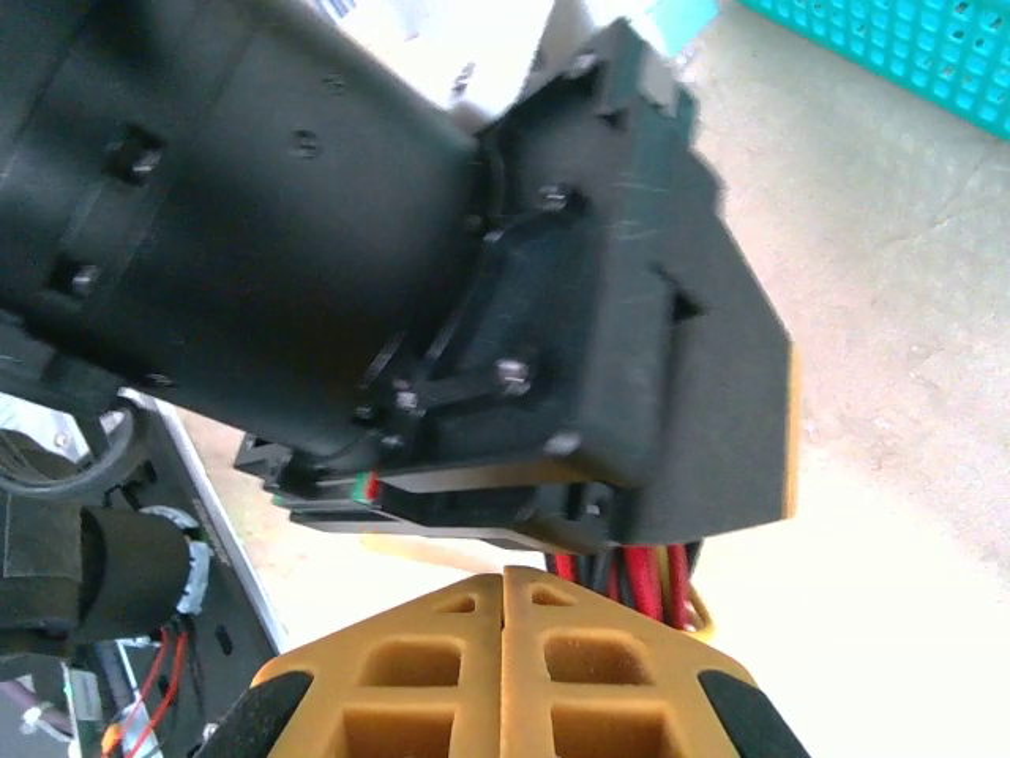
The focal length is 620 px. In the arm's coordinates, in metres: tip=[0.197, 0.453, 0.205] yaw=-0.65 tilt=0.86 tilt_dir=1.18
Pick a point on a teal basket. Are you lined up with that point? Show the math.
Teal basket: at (941, 48)
Where the gripper would land if lowered straight down: (637, 604)
Offset right in the image ≈ 0.143 m
Offset up in the image ≈ 0.209 m
Image right, in the arm's axes = (cos(yaw), sin(yaw)) = (cos(-0.65), sin(-0.65)) = (0.796, -0.605)
Image up, in the arm's axes = (-sin(yaw), cos(yaw)) = (0.605, 0.796)
Move = offset right × image right + offset up × image up = 0.143 × (0.796, -0.605) + 0.209 × (0.605, 0.796) = (0.240, 0.080) m
New position = tip + move = (0.197, 0.453) + (0.240, 0.080) = (0.437, 0.533) m
Length of the move = √(0.240² + 0.080²) = 0.253 m
Lined up (within 0.02 m)? 0.253 ≥ 0.02, so no
